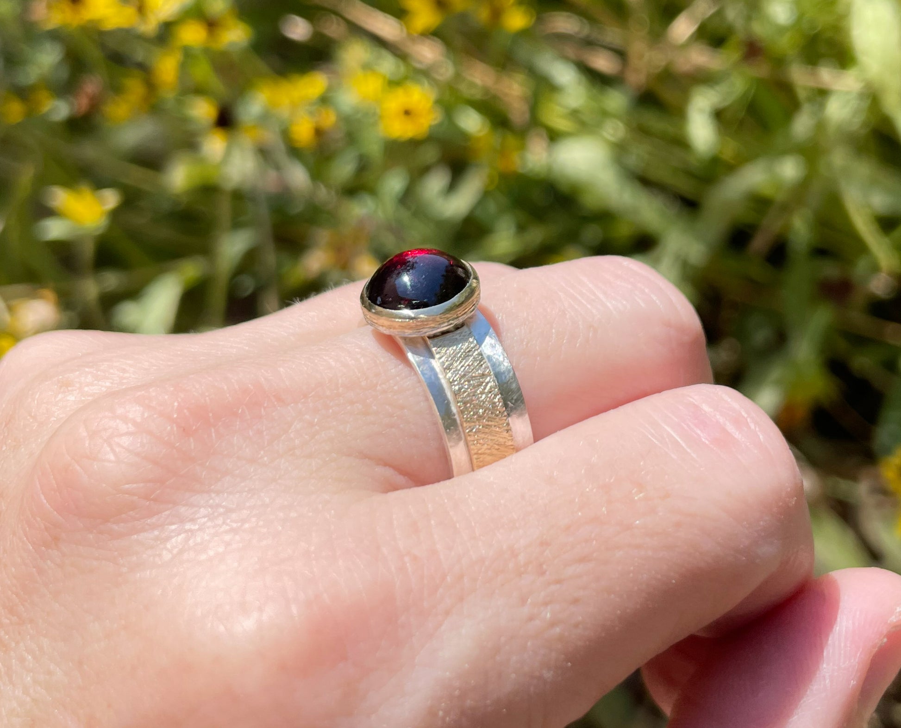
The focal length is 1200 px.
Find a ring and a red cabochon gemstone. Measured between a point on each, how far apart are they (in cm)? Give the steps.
Ring: at (451, 352), depth ≈ 11.0 cm
Red cabochon gemstone: at (417, 279), depth ≈ 11.2 cm
Offset in the image plane ≈ 0.8 cm
Depth offset = 11.2 − 11.0 = 0.2 cm
Straight-line distance = √(offset in the image plane² + depth offset²) = √(0.8² + 0.2²) = 0.8 cm
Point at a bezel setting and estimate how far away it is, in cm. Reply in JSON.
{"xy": [424, 315], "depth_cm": 11.0}
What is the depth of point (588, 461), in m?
0.10
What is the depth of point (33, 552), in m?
0.10
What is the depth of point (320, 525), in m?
0.10
